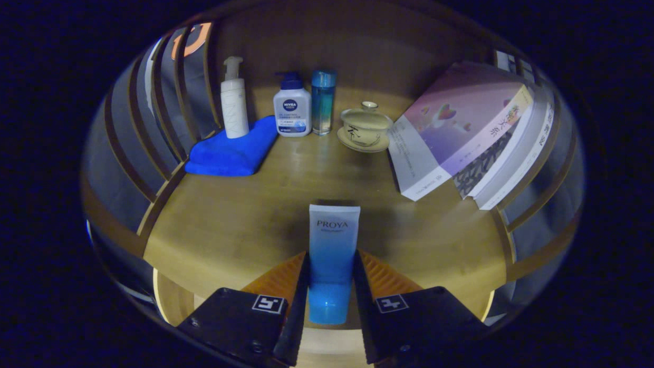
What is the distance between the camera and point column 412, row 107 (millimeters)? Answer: Estimated at 217 mm.
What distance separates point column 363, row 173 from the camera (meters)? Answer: I'd say 0.220 m.
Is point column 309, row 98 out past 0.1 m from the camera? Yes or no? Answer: Yes
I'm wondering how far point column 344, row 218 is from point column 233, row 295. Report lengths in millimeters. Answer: roughly 94 mm
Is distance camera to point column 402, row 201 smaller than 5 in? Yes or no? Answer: No
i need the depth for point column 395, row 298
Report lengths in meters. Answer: Around 0.058 m.
